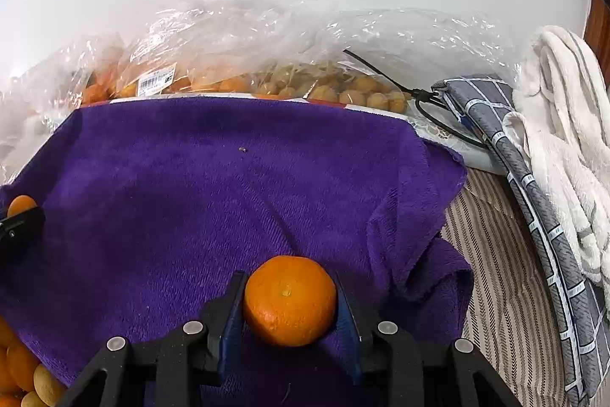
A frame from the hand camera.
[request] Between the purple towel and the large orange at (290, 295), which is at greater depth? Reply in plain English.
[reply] The purple towel is farther.
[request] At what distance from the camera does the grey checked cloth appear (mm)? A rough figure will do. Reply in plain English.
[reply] I'd say 173 millimetres.
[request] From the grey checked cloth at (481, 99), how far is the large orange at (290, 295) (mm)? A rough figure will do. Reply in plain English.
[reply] Looks like 230 millimetres.
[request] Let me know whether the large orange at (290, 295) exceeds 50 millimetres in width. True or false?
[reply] False.
